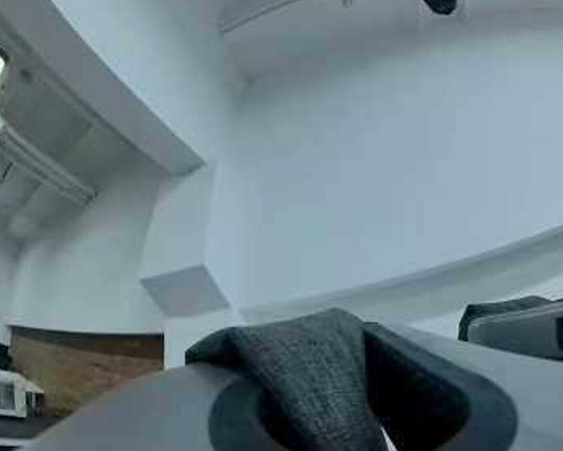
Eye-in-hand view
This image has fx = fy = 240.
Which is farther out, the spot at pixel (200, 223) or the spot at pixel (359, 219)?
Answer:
That would be the spot at pixel (200, 223).
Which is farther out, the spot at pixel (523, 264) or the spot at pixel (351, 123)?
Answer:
That would be the spot at pixel (351, 123).
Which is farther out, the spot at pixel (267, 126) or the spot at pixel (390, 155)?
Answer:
That would be the spot at pixel (267, 126).
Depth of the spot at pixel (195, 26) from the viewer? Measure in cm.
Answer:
Roughly 130.0 centimeters.
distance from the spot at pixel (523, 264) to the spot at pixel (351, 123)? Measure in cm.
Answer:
approx 101.4 centimeters
